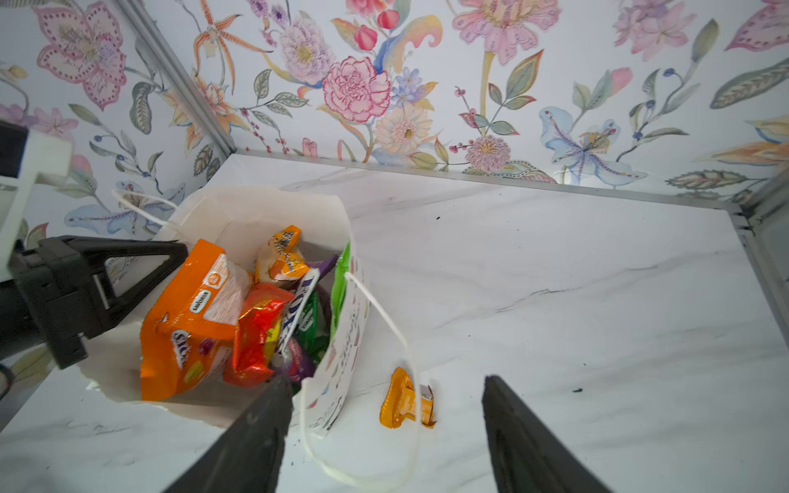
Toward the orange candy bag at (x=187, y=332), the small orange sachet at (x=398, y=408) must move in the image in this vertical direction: up.
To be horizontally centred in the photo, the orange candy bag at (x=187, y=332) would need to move right.
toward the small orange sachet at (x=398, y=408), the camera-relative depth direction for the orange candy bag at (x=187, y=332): farther
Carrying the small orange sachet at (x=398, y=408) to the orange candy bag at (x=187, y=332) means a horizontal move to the left in the frame.
